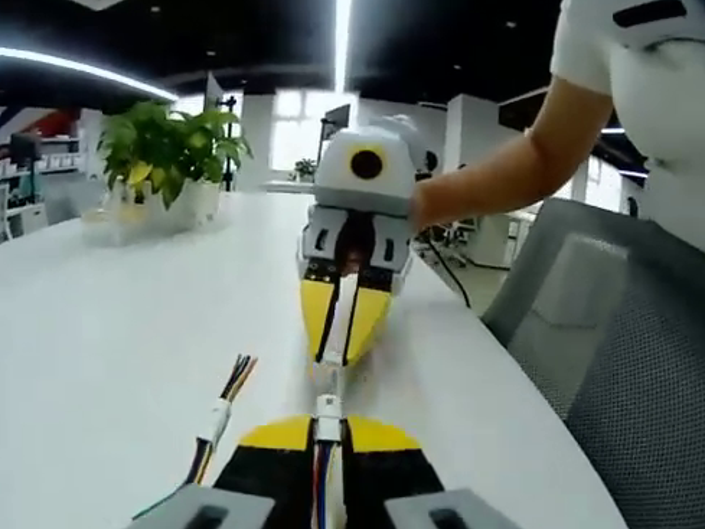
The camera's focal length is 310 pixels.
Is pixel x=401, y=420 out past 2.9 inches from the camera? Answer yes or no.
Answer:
yes
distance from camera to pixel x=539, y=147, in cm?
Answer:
It's roughly 31.1 centimetres from the lens.
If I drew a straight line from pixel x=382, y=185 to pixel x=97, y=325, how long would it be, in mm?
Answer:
It's about 305 millimetres.
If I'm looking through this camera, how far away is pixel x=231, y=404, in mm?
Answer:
The camera is 173 millimetres from pixel x=231, y=404.
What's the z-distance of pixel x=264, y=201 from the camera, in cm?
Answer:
131.1 centimetres, roughly.
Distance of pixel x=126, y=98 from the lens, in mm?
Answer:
Looks like 4306 millimetres.
